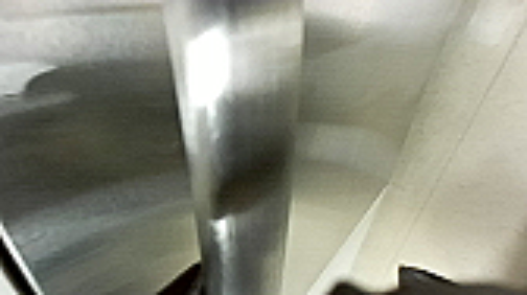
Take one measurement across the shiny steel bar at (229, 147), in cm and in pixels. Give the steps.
Physical size ≈ 3.6 cm
Edges: (186, 147), (290, 147)
Apparent size = 290 - 186 = 104 px
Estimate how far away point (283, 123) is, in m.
0.100
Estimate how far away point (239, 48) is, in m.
0.077
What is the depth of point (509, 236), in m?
0.681
